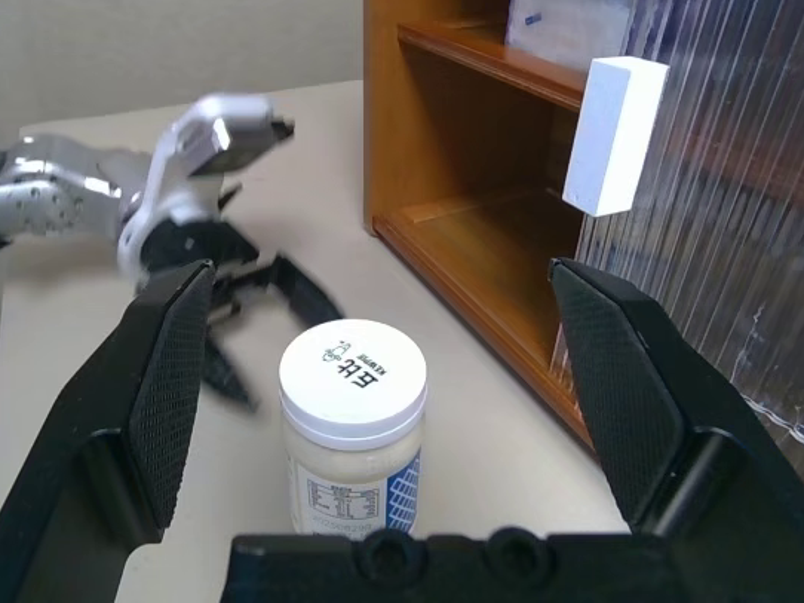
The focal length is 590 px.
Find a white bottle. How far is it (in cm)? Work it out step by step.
Position in the image: (353, 391)
Endpoints: (284, 433), (422, 424)
Size in the image = sqrt((422 - 284)^2 + (433 - 424)^2) = 138 px
Actual size: about 4.9 cm
Distance from the camera = focal length * actual size / size in the image = 590 * 4.9 / 138 = 20.9 cm
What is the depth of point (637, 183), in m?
0.228
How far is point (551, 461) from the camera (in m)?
0.290
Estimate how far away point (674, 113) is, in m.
0.207
